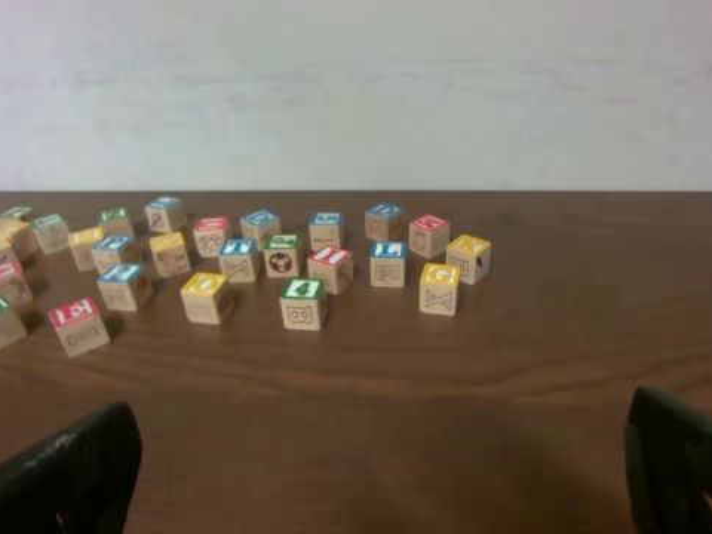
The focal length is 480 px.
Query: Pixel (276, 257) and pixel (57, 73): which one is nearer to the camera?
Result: pixel (276, 257)
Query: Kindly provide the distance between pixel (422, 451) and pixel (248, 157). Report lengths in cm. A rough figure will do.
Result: about 45 cm
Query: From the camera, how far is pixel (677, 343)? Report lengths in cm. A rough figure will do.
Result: about 35 cm
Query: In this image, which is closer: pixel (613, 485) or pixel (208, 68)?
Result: pixel (613, 485)
